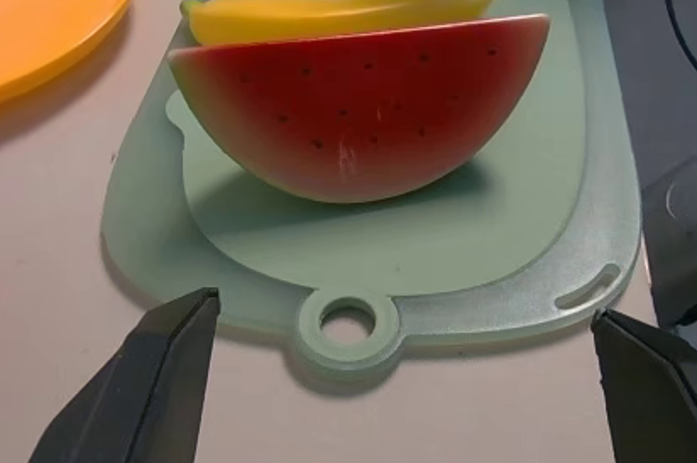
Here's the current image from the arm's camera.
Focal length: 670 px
What is the camera-relative position of the watermelon wedge, in cm, with the axes x right, y down, z forward?
(-0.1, -5.8, 22.3)

